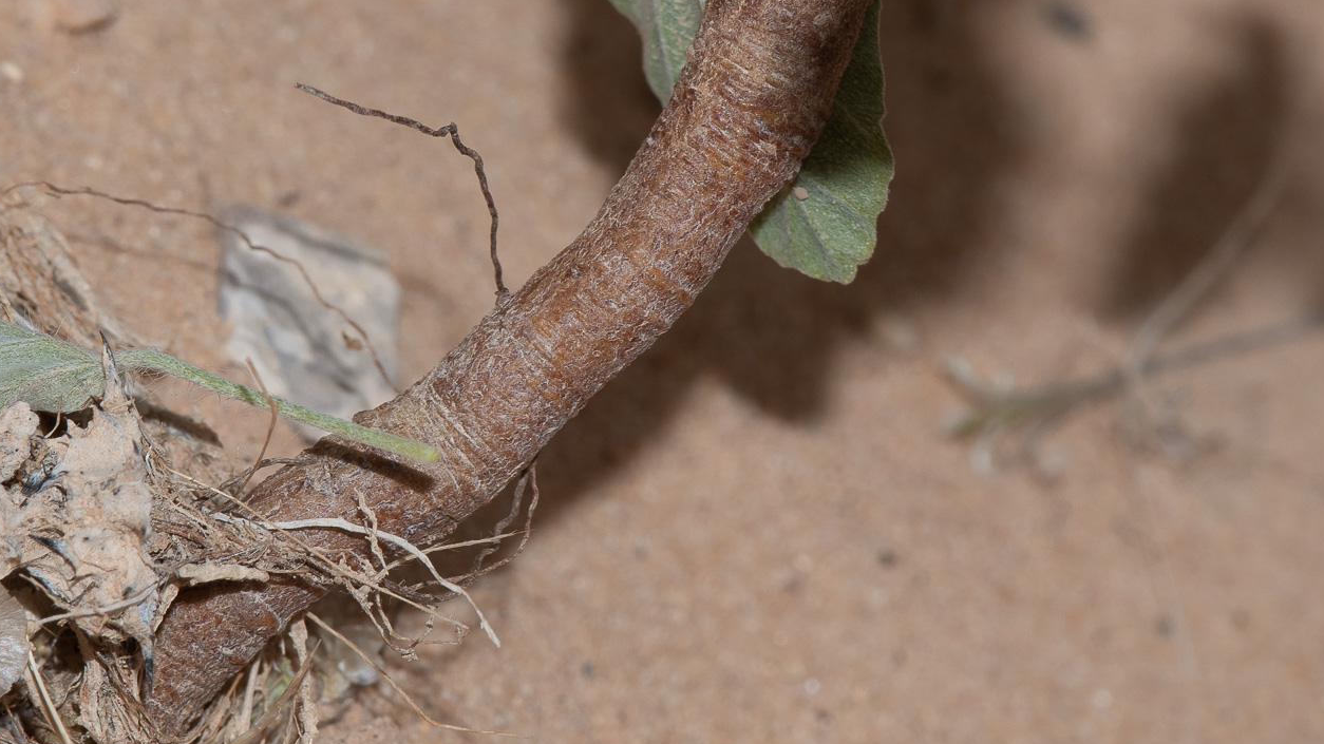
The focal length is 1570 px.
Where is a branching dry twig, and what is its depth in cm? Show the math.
Location: (459, 147)
Edge pixels: (305, 83), (508, 293)
Apparent size = √((508 − 305)² + (293 − 83)²) = 292 px
Physical size ≈ 1.5 cm
Depth = focal length × physical size ÷ apparent size = 1570 × 1.5 ÷ 292 = 8.1 cm
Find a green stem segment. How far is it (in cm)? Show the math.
Location: (272, 403)
Edge pixels: (116, 353), (435, 459)
Apparent size = √((435 − 116)² + (459 − 353)²) = 336 px
Physical size ≈ 1.7 cm
Depth = focal length × physical size ÷ apparent size = 1570 × 1.7 ÷ 336 = 7.9 cm
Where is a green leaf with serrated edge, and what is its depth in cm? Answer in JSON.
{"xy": [836, 179], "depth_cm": 8.9}
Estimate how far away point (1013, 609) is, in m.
0.122
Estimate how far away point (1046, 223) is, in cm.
14.2
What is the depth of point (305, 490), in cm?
8.3
